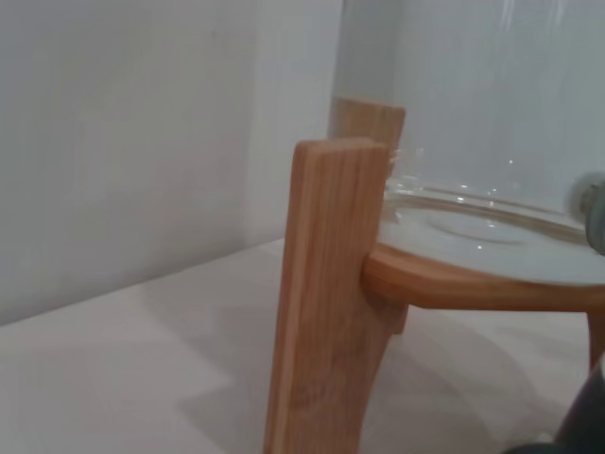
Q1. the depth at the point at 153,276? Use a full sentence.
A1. The point at 153,276 is at a depth of 41.1cm.

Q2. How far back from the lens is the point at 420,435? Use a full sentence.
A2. The camera sees the point at 420,435 at a depth of 27.8cm.

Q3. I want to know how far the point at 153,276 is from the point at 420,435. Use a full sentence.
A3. Going straight from the point at 153,276 to the point at 420,435 covers 21.9cm.

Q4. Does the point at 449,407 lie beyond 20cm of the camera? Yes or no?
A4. Yes.

